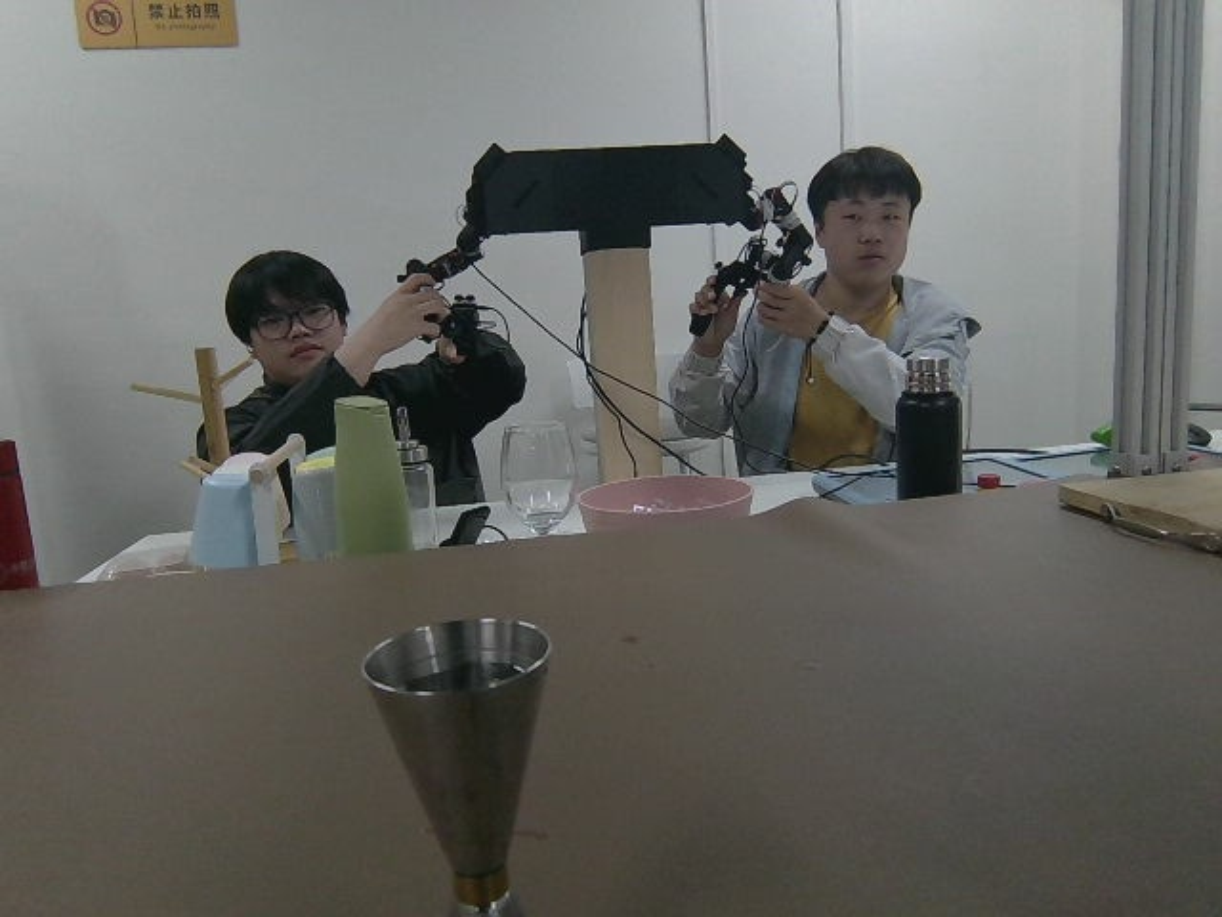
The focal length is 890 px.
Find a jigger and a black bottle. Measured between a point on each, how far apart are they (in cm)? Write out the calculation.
Jigger: pixel (417, 673), depth ≈ 23.4 cm
Black bottle: pixel (927, 409), depth ≈ 98.1 cm
Difference across the image ≈ 41.5 cm
Depth difference = 98.1 − 23.4 = 74.7 cm
Distance = √(difference across the image² + depth difference²) = √(41.5² + 74.7²) = 85.5 cm
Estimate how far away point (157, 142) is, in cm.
240.1
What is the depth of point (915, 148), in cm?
279.4
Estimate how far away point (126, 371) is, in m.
2.48
